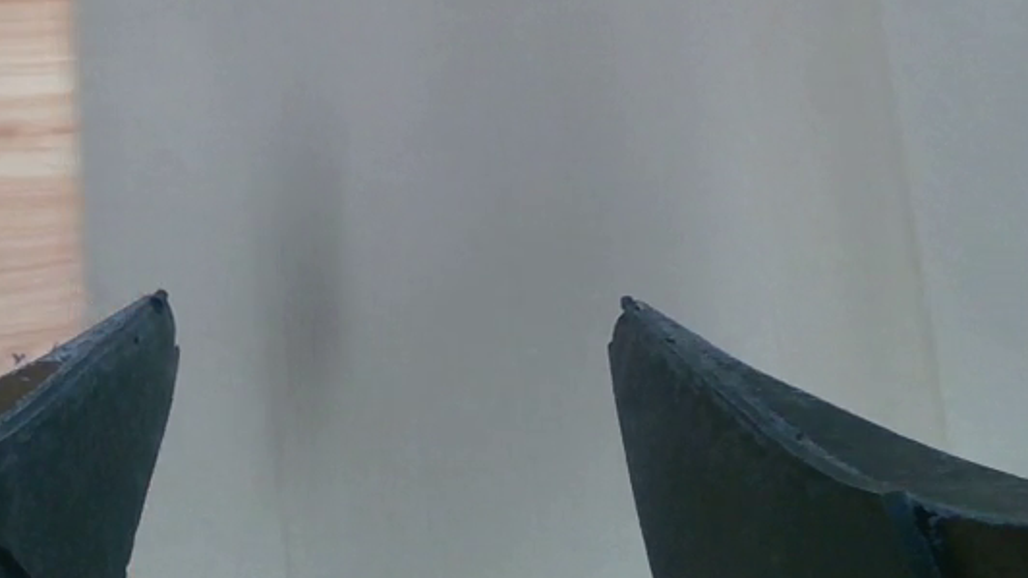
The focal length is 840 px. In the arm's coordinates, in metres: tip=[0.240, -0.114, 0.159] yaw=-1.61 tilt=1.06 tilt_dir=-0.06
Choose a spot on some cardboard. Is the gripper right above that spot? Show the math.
Cardboard: pixel (526, 101)
Spot straight below the gripper: (376, 341)
Error right in the image ≈ 0.054 m
Error up in the image ≈ 0.088 m
Image right, in the arm's axes = (cos(yaw), sin(yaw)) = (cos(-1.61), sin(-1.61)) = (-0.039, -0.999)
Image up, in the arm's axes = (-sin(yaw), cos(yaw)) = (0.999, -0.039)
Move = error right × image right + error up × image up = 0.054 × (-0.039, -0.999) + 0.088 × (0.999, -0.039) = (0.086, -0.057) m
New position = tip + move = (0.240, -0.114) + (0.086, -0.057) = (0.326, -0.171) m
Length of the move = √(0.086² + (-0.057)²) = 0.103 m
Lined up (within 0.02 m)? 0.103 ≥ 0.02, so no
